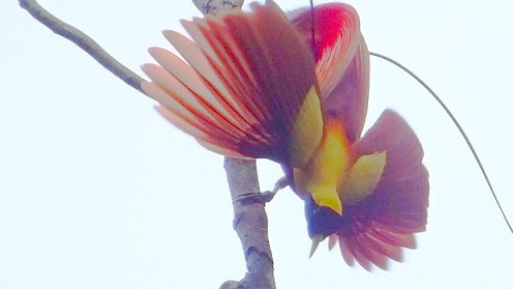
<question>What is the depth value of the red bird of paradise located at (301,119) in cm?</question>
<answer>Roughly 118.1 cm.</answer>
